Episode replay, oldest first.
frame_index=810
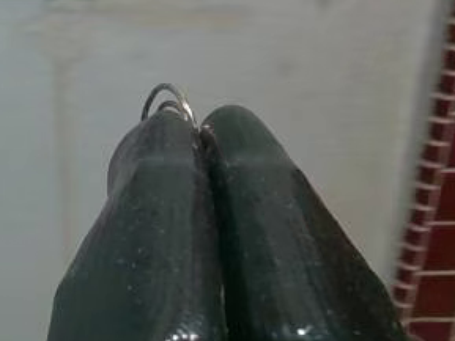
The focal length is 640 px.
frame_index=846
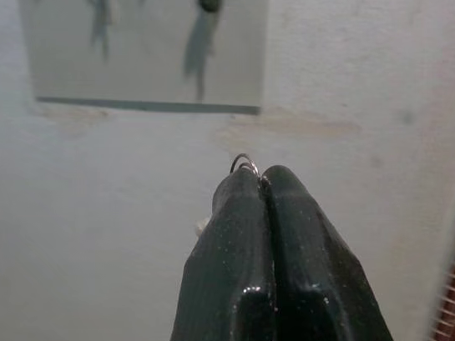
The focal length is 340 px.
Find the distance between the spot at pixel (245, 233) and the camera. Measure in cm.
Approx. 6.5 centimetres
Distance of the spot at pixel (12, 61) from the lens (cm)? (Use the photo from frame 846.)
Approx. 42.8 centimetres
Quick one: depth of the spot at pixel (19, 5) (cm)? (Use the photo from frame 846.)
Approx. 40.0 centimetres
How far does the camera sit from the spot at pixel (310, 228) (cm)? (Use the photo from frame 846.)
Approx. 6.7 centimetres
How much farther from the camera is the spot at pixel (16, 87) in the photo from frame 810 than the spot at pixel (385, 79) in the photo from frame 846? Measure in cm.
11.1 centimetres
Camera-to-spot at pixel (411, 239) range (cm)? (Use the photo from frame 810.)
Approx. 57.8 centimetres
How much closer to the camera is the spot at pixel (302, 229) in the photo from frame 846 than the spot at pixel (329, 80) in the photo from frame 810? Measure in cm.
46.6 centimetres
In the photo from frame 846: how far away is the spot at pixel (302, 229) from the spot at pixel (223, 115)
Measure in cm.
Approx. 36.3 centimetres
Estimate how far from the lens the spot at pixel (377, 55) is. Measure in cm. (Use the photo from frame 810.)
Approx. 52.9 centimetres
